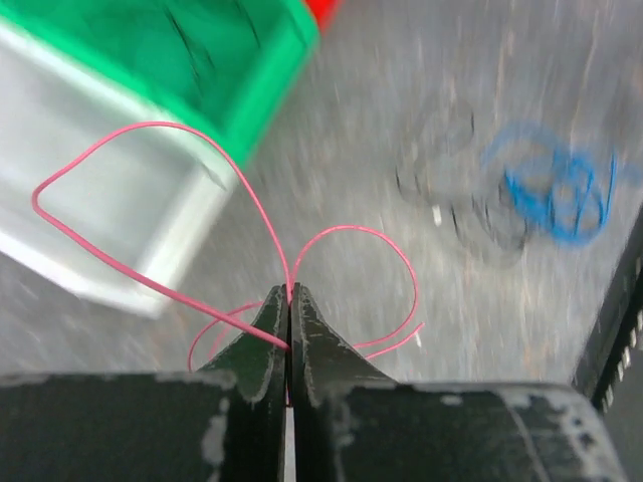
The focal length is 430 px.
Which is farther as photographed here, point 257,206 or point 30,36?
point 257,206

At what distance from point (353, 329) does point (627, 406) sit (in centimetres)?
22.7

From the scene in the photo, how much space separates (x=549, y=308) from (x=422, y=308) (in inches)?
4.06

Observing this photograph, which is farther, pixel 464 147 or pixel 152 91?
pixel 464 147

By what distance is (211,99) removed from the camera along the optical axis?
1.095ft

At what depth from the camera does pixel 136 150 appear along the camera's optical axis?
1.075 feet

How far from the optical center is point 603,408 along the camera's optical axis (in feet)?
1.16

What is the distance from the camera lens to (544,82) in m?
0.37

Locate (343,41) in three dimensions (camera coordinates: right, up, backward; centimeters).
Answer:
(1.7, 16.3, -35.4)

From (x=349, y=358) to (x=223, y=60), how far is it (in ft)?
1.03

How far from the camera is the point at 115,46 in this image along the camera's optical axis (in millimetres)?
328

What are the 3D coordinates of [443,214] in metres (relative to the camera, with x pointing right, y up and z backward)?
(0.097, 0.021, -0.351)

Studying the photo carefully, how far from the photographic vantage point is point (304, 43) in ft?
1.02

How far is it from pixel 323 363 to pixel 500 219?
31.1cm

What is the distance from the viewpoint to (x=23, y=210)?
0.31 m

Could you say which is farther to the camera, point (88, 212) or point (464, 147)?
point (464, 147)

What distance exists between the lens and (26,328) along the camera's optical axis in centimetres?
31.2

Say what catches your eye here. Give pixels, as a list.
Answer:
- pink cable (110, 260)
